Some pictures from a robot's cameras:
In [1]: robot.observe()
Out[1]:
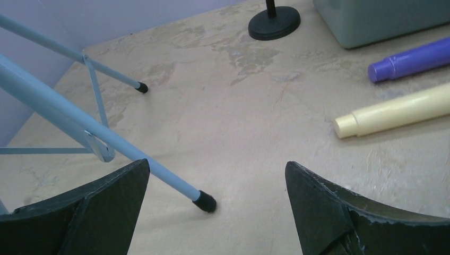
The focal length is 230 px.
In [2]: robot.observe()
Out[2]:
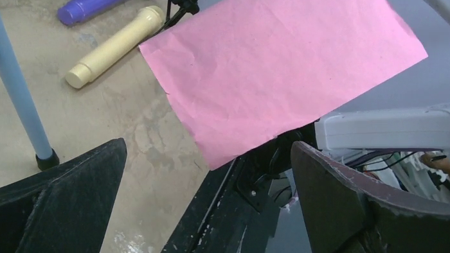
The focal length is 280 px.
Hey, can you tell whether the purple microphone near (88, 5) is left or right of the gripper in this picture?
left

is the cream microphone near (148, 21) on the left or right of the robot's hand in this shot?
left

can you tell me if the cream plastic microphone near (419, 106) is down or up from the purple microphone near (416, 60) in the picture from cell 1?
down

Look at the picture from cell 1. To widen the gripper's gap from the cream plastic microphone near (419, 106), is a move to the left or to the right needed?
left

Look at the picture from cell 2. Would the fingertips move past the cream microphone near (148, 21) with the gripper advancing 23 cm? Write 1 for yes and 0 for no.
0

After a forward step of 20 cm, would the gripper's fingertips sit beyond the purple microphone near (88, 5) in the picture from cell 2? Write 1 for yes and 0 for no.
0

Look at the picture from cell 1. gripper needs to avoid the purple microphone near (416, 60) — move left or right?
left

